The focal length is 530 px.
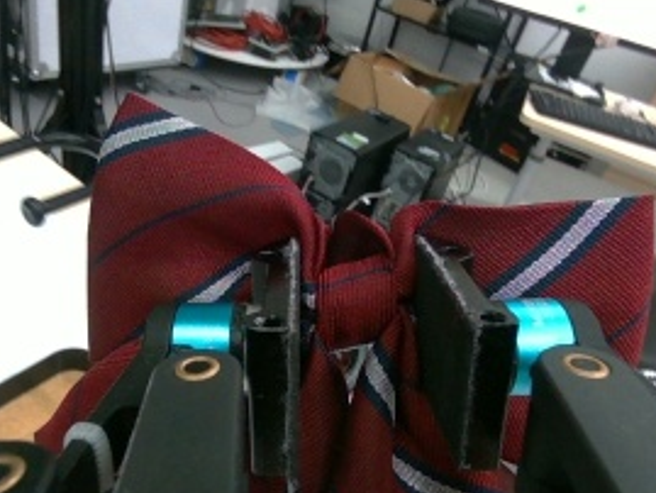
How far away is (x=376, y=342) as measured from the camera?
3.56 inches

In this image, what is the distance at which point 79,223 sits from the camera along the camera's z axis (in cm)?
49.2

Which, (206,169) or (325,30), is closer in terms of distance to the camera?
(206,169)

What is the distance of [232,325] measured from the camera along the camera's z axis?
81 millimetres

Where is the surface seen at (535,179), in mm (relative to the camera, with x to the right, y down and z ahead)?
(638, -206, 1677)

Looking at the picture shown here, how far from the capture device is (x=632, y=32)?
1.34 m

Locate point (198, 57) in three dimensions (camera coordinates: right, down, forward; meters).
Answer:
(-0.691, -1.005, 2.819)

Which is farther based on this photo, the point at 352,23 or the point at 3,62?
the point at 352,23

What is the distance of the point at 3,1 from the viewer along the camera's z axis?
110.7 centimetres

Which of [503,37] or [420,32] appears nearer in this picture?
[503,37]

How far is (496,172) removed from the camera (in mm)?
2571

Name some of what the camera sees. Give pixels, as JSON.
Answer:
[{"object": "striped red bow tie", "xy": [359, 264]}]

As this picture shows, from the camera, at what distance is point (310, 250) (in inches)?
3.77

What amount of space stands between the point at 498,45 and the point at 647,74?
2.124ft

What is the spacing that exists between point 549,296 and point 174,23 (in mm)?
2698

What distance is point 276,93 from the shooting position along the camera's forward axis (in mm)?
2621

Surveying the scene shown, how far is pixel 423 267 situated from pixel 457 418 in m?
0.03

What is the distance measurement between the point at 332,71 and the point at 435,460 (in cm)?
318.2
